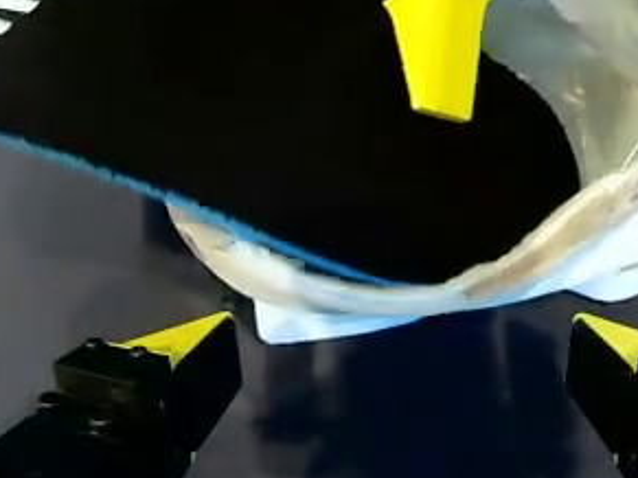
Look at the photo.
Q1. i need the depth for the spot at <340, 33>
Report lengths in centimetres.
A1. Approximately 10.5 cm

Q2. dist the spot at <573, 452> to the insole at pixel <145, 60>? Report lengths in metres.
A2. Approximately 0.210 m

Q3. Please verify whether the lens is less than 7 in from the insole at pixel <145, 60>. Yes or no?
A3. Yes

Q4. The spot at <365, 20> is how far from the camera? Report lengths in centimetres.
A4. Approximately 10.9 cm

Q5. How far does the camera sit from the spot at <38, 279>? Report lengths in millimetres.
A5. Approximately 242 mm

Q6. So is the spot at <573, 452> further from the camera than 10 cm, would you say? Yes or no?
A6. Yes

